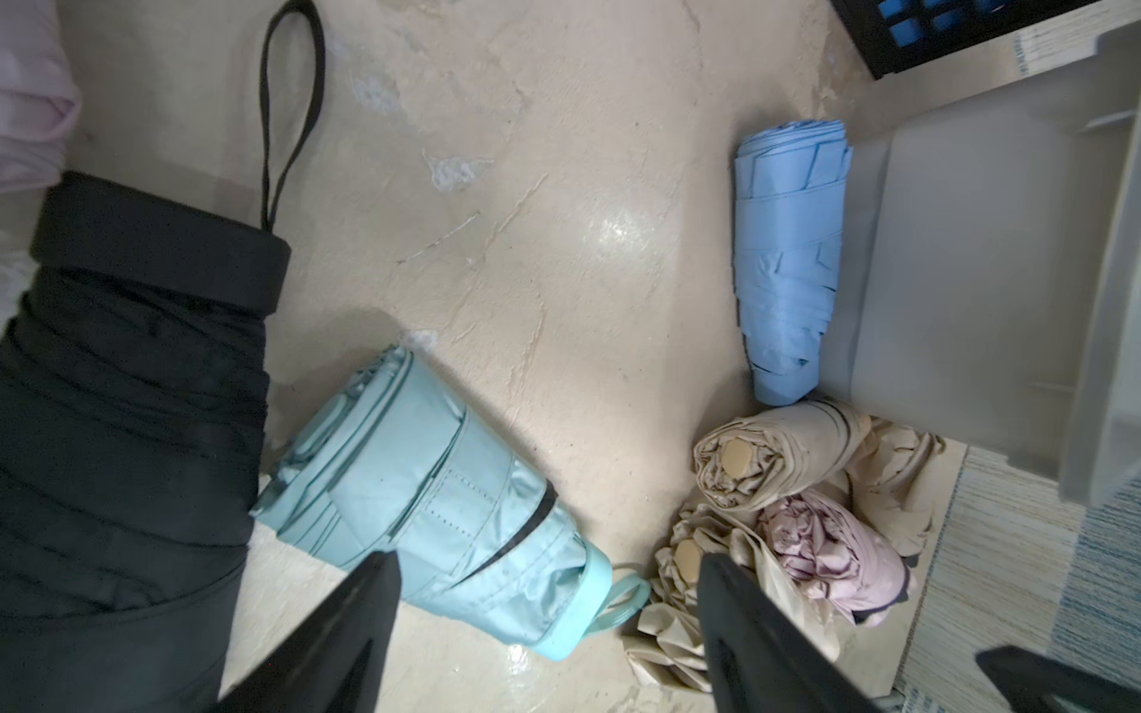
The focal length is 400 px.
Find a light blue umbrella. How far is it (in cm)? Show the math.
Pixel: (794, 161)
Edge pixels: (734, 262), (839, 264)
Span in pixels = sqrt((839 - 734)^2 + (264 - 262)^2) = 105 px
Physical span: about 6.3 cm
Distance from the camera = focal length * physical span / span in pixels = 400 * 6.3 / 105 = 24.0 cm
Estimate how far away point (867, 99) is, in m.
0.317
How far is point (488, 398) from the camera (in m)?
0.186
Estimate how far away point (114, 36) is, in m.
0.115
